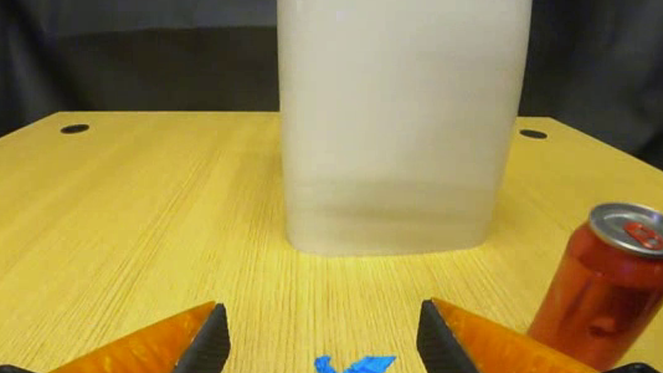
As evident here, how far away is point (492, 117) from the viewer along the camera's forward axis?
274 mm

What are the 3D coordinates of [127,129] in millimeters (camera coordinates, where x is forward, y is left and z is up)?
(596, 343, 100)

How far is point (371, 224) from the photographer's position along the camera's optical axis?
31.0 cm

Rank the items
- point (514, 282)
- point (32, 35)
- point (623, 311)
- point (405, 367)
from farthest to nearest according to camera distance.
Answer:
point (32, 35) > point (514, 282) > point (405, 367) > point (623, 311)

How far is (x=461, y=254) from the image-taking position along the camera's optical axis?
324 mm

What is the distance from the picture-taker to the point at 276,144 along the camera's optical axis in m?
0.556

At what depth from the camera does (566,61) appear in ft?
2.300

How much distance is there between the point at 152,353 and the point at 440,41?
0.249 m

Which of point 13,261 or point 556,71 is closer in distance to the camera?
point 13,261

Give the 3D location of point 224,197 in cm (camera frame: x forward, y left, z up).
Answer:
(40.2, 11.1, -1.4)

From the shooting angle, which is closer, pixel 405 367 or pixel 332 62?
pixel 405 367

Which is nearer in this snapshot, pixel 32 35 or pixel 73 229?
pixel 73 229

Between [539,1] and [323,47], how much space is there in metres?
0.695

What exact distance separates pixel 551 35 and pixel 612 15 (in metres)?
0.162

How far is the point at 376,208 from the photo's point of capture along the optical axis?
303mm

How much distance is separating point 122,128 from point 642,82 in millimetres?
1044

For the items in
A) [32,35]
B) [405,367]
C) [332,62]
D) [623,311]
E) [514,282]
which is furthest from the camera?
[32,35]

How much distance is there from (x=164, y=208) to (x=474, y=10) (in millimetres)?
339

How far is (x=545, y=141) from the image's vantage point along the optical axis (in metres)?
0.599

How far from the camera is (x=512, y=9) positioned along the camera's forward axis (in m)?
0.229

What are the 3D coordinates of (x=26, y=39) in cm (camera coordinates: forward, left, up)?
(62.3, 67.7, 34.4)

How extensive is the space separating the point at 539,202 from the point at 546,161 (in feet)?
0.504

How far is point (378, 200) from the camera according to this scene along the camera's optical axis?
0.300 meters
